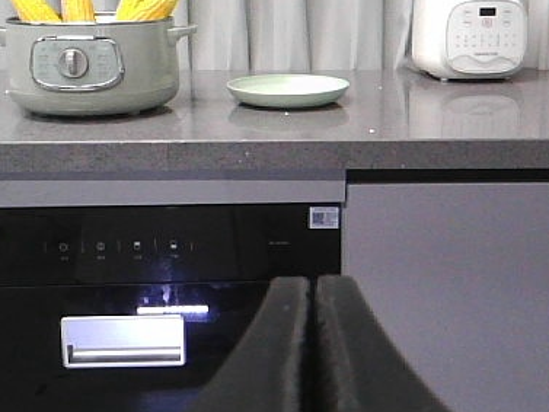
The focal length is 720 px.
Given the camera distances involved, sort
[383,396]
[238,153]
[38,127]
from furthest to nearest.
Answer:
[38,127]
[238,153]
[383,396]

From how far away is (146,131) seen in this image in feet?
3.196

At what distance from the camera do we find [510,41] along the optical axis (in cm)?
129.1

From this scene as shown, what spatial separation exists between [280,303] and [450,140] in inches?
33.30

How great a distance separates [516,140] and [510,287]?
0.209 metres

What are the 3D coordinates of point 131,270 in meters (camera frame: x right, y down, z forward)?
(-0.190, 0.085, 0.990)

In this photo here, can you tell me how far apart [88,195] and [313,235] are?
29.9 centimetres

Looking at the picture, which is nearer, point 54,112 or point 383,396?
point 383,396

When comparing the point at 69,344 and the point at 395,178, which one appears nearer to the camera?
the point at 395,178

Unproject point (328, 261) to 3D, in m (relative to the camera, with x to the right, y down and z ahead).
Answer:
(0.074, 0.075, 0.982)

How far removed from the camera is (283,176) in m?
0.942

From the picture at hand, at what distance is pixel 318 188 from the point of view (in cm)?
94.8

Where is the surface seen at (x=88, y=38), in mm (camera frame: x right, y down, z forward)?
(-251, -227, 977)

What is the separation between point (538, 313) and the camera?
997mm

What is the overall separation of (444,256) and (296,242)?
20.2 cm

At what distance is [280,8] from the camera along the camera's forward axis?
1484mm

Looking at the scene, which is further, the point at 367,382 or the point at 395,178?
the point at 395,178

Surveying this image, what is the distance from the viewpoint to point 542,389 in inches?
40.81

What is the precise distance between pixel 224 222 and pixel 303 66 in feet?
2.118

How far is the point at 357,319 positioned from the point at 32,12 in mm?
1087

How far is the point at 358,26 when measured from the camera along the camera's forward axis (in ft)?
4.858

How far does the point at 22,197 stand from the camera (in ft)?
3.135

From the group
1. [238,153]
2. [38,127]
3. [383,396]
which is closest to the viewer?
[383,396]
